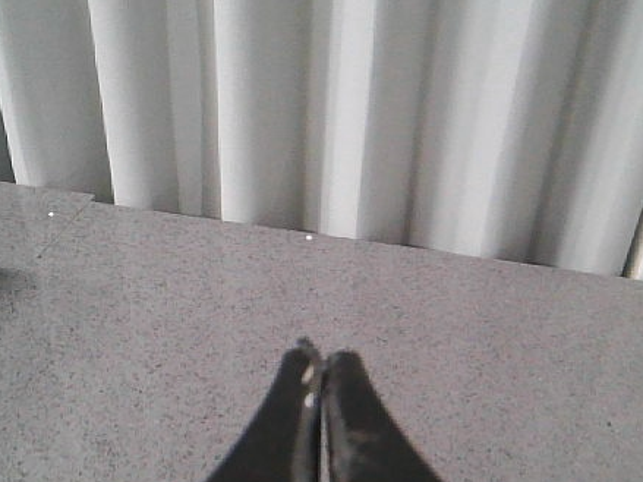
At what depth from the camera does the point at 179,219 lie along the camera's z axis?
0.752 meters

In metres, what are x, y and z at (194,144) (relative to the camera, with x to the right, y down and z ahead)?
(-0.133, -0.101, 0.745)

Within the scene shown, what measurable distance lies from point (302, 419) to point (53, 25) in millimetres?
706

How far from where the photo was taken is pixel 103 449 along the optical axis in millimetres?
512

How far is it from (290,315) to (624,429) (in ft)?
0.910

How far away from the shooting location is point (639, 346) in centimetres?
61.6

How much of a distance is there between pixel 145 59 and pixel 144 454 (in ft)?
1.219

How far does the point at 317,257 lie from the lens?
27.78 inches

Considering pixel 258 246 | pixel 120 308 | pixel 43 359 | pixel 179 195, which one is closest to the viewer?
pixel 43 359

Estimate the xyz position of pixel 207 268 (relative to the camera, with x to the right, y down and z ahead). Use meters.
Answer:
(-0.109, 0.026, 0.683)

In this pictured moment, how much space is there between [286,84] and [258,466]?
2.067 feet

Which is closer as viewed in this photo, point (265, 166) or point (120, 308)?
point (120, 308)

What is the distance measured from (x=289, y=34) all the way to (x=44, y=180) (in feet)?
1.083

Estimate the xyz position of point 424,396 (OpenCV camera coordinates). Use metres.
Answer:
(0.079, 0.120, 0.562)

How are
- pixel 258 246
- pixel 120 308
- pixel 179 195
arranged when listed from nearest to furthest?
pixel 120 308, pixel 258 246, pixel 179 195

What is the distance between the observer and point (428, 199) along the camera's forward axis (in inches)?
28.53

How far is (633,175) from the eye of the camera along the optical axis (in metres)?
0.637

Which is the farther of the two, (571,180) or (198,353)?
(571,180)

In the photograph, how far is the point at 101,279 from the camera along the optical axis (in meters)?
0.664

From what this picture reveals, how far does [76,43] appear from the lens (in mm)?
711

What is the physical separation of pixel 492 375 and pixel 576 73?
27.2 cm

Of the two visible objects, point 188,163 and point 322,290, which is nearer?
point 322,290

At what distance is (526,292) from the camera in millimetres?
671
